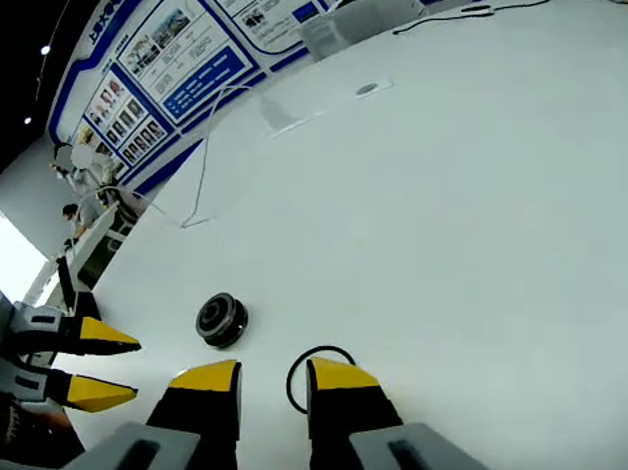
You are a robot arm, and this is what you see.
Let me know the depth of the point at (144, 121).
247.4 cm.
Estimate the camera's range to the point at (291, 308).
19.6 cm.
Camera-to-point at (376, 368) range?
13.4 cm.
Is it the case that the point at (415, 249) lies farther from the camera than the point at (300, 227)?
No.
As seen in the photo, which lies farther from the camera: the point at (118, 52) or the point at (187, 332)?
The point at (118, 52).
